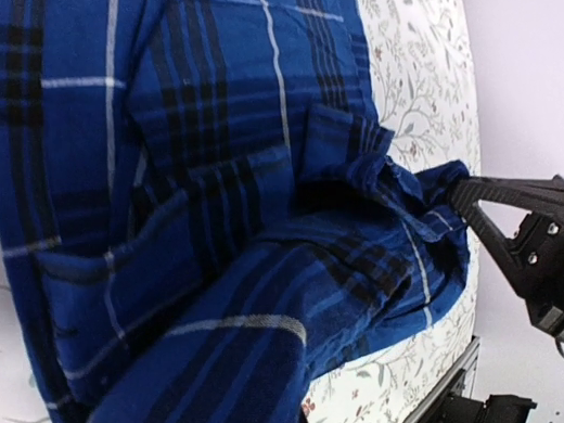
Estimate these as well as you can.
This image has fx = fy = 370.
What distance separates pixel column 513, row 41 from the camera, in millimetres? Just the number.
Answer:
548
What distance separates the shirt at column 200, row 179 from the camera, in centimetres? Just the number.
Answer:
14.6
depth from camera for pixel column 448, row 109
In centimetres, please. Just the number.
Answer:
44.8
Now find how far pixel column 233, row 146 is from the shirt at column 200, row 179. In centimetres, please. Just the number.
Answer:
3.6
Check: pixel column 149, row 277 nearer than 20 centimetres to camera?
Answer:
Yes
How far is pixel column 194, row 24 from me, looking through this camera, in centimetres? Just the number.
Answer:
14.7
